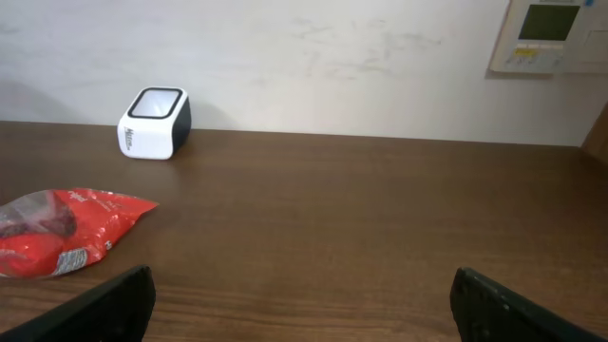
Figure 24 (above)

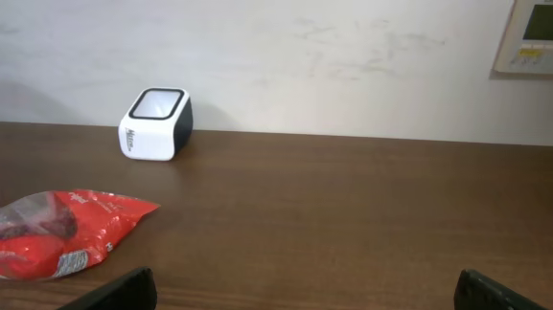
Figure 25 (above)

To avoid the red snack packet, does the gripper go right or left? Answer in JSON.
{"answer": "right"}
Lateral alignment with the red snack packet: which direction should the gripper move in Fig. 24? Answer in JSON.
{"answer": "left"}
